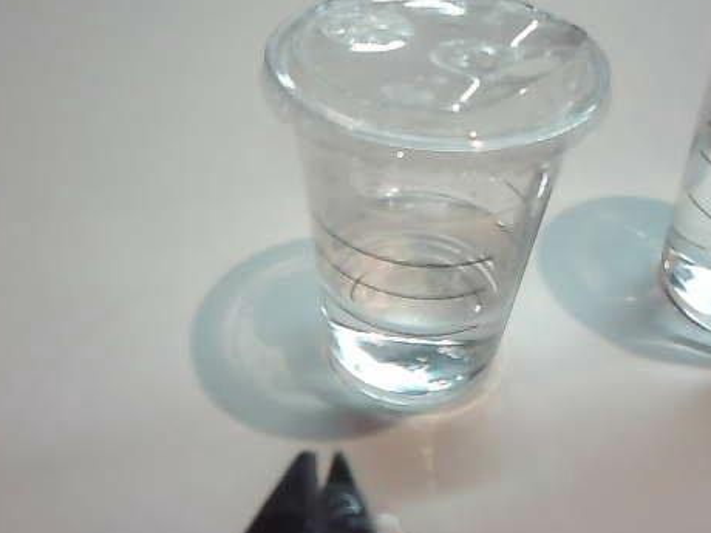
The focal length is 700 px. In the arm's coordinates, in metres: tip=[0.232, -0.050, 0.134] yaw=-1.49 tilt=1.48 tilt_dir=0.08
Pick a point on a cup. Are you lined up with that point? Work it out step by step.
Cup: pixel (432, 190)
Going straight down, the gripper lands: below the image
Offset right in the image ≈ 0.019 m
Offset up in the image ≈ 0.091 m
Image right, in the arm's axes = (cos(yaw), sin(yaw)) = (cos(-1.49), sin(-1.49)) = (0.081, -0.997)
Image up, in the arm's axes = (-sin(yaw), cos(yaw)) = (0.997, 0.081)
Move = offset right × image right + offset up × image up = 0.019 × (0.081, -0.997) + 0.091 × (0.997, 0.081) = (0.092, -0.012) m
New position = tip + move = (0.232, -0.050) + (0.092, -0.012) = (0.324, -0.062) m
Distance to move = √(0.092² + (-0.012)²) = 0.093 m
Lined up (within 0.02 m)? 0.093 ≥ 0.02, so no
